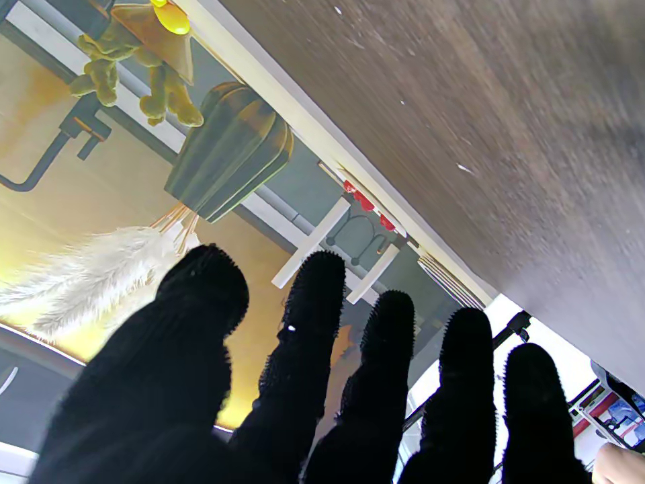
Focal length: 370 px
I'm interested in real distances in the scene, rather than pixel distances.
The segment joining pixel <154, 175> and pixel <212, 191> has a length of 2.8 inches.
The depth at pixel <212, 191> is 20.0 inches.
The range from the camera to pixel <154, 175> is 19.1 inches.
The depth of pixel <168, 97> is 18.2 inches.
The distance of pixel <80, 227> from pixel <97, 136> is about 4.7 inches.
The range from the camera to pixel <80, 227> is 19.3 inches.
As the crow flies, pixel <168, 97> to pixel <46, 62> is 5.0 inches.
